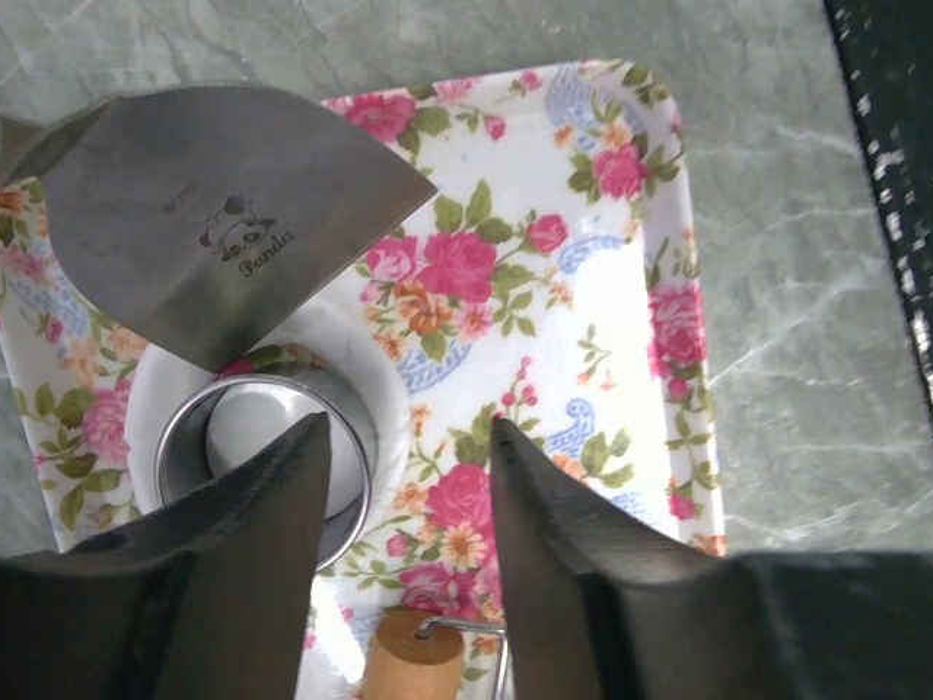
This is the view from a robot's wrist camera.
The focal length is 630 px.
How far is the scraper located at x=213, y=219 beyond where the jaws currently end, along the gripper axis?
[1] 3.7 cm
[2] 1.9 cm
[3] 0.5 cm
[4] 0.9 cm
=> 1
How far must you still advance to be level with the floral tray located at x=608, y=366?
[1] 3.1 cm
[2] 1.8 cm
[3] 5.2 cm
=> 3
Is the target, the scraper located at x=213, y=219, left or right of where the fingers are?
[1] right
[2] left
=> 2
lateral delta fingertips to the floral tray located at x=608, y=366
[1] 6.5 cm to the right
[2] 6.5 cm to the left
=> 1
